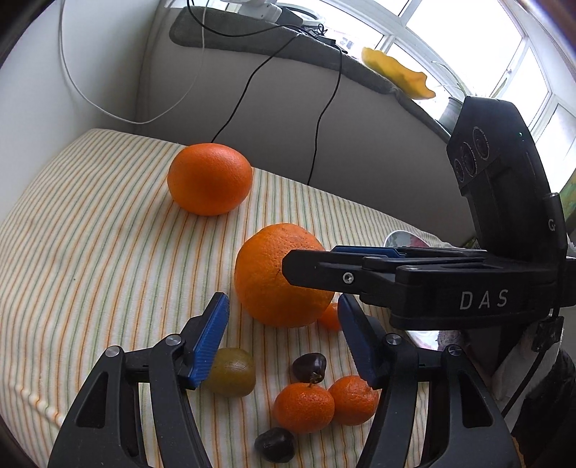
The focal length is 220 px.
Estimate the camera's range to the surface at (201, 113). Report lengths in centimeters. A rough figure will do.

Close to 35cm.

Estimate the camera's range to the surface at (327, 122). Report lengths in centimeters. A rough figure will do.

Close to 38cm.

Estimate the camera's range to the surface at (346, 393). Report lengths in centimeters. A rough figure will do.

Close to 11cm.

Estimate the camera's range to the surface at (369, 283). Report lengths in centimeters. A rough figure will do.

Close to 8cm.

Estimate the camera's range to the surface at (410, 132). Report lengths in centimeters. A rough figure will do.

Close to 39cm.

Estimate the camera's range to the surface at (175, 222). Report lengths in centimeters. A rough figure will do.

Close to 18cm.

Please tell me the depth of the surface at (427, 178) as seen from the camera. Report lengths in centimeters. A rough figure will do.

That's 48cm.

how far is it the surface at (201, 113) to the surface at (327, 122)
Report lengths in centimeters. A rough figure will do.

I get 24cm.

